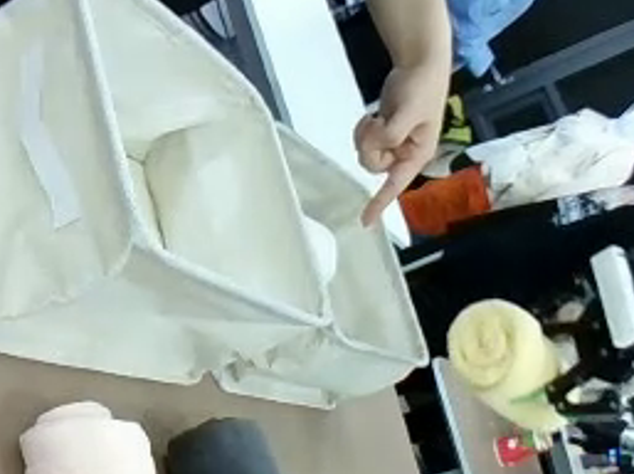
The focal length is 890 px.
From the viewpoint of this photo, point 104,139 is 0.47 meters away.
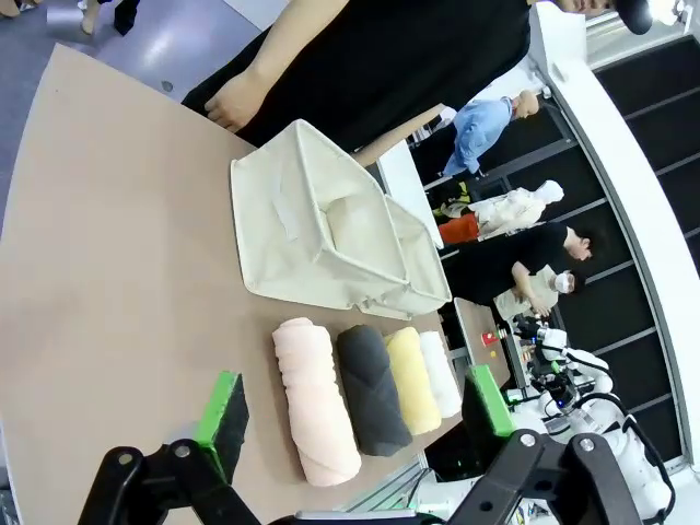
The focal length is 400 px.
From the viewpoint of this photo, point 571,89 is 3.60 meters away.
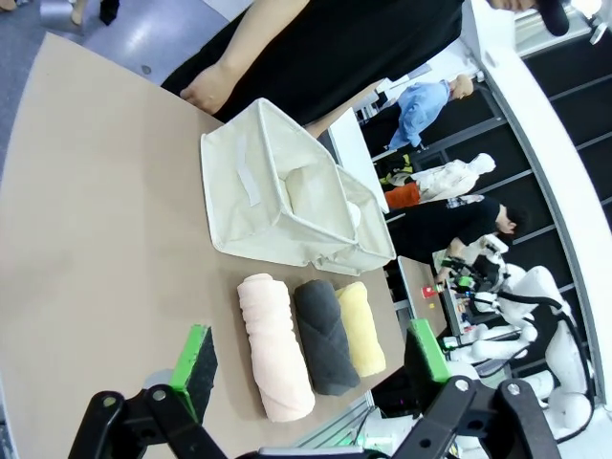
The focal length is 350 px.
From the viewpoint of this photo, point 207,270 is 0.48 meters away.
